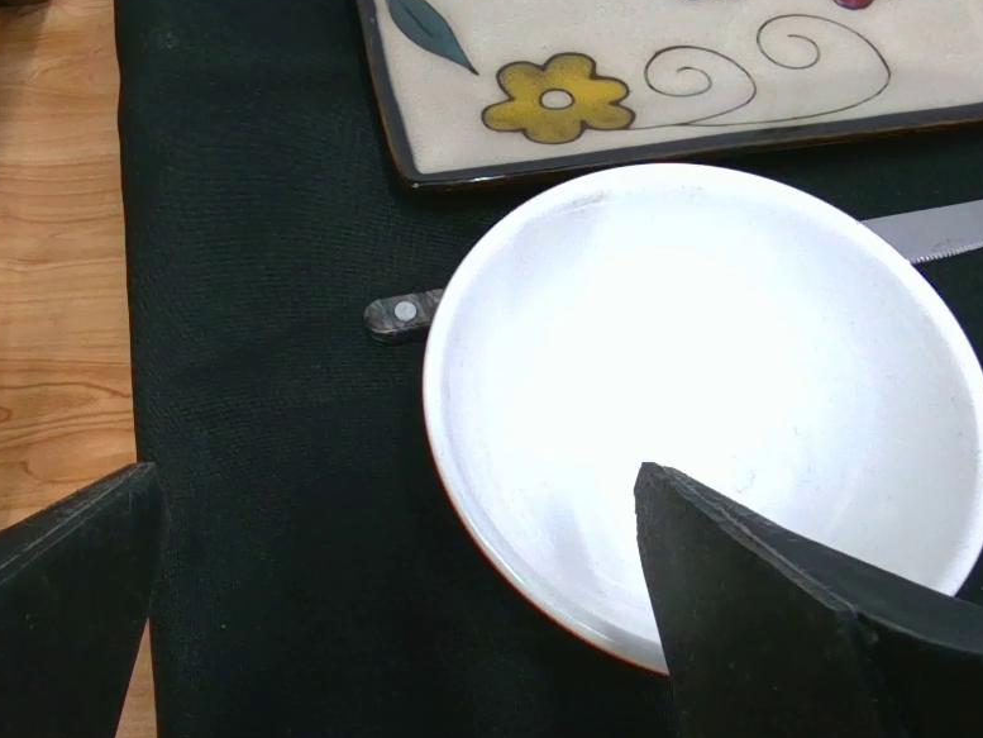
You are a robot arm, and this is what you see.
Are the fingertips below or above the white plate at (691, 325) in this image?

Below

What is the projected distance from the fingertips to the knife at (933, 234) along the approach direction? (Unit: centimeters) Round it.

About 11 cm

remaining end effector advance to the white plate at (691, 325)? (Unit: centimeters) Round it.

About 6 cm

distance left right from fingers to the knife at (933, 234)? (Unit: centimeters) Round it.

16 cm right

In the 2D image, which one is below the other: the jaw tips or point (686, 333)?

The jaw tips

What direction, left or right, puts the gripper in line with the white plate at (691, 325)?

Right

